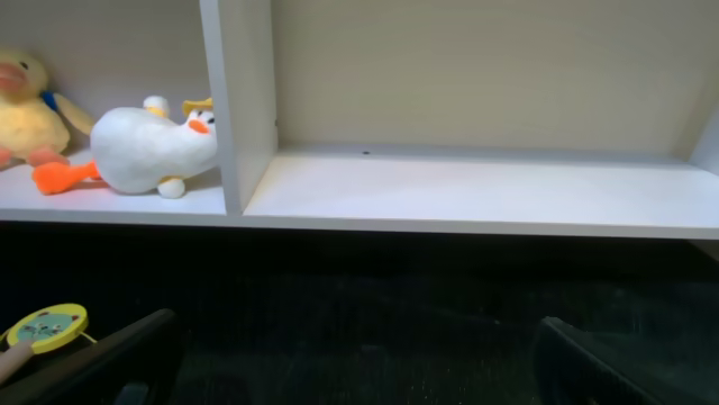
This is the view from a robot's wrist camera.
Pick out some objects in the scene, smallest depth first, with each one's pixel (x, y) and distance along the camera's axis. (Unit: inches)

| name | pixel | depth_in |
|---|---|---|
| yellow rattle drum | [56, 326] | 11.4 |
| white duck plush toy | [134, 150] | 12.2 |
| white shelf | [206, 196] | 13.2 |
| white shelf | [457, 191] | 14.5 |
| yellow duck plush toy | [33, 131] | 14.9 |

